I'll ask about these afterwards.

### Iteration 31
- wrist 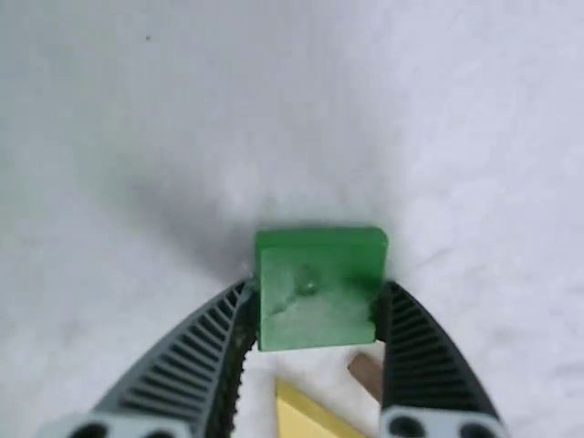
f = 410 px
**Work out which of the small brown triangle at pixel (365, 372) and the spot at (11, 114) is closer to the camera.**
The spot at (11, 114).


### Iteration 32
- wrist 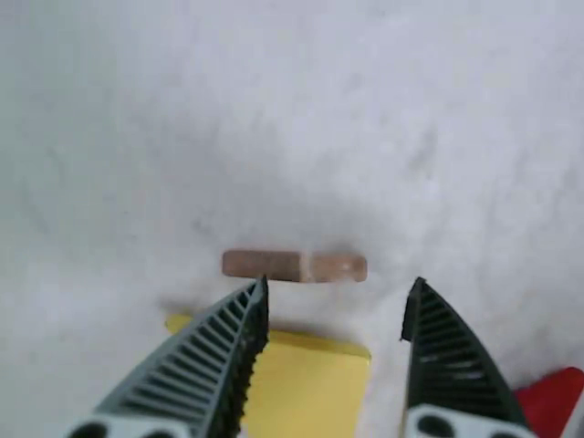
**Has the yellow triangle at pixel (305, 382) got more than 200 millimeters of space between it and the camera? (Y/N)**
N.

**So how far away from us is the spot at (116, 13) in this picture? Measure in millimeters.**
~122 millimeters.

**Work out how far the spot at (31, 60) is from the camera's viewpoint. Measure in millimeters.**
~123 millimeters.

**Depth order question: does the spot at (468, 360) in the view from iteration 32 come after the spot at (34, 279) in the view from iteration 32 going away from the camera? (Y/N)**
N.


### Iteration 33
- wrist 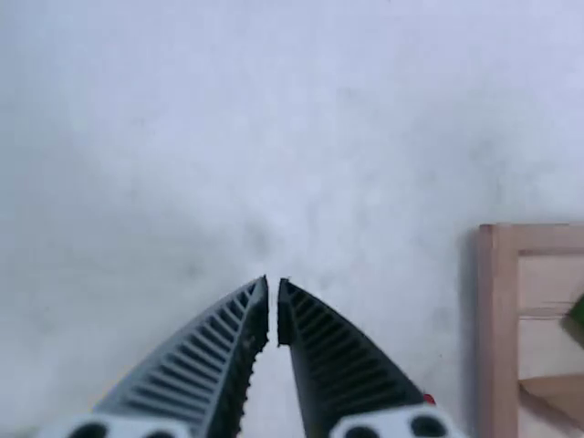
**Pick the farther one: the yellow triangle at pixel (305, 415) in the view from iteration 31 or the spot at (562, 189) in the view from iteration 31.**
The yellow triangle at pixel (305, 415) in the view from iteration 31.

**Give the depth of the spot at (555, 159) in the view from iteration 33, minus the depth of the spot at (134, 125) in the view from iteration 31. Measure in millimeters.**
58 millimeters.

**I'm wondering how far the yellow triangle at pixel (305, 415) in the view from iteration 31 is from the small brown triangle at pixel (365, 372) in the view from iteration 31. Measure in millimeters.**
~24 millimeters.

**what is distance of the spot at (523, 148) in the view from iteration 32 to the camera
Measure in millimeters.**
~133 millimeters.

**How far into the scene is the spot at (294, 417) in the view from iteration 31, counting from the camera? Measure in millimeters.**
~130 millimeters.

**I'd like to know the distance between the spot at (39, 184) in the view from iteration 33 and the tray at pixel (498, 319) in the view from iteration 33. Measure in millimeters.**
~166 millimeters.

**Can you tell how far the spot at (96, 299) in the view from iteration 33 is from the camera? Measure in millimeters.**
~140 millimeters.

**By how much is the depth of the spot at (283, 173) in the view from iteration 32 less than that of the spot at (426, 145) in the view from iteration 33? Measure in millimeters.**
20 millimeters.

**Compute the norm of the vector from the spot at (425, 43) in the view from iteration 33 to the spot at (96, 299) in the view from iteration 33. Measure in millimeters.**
~148 millimeters.

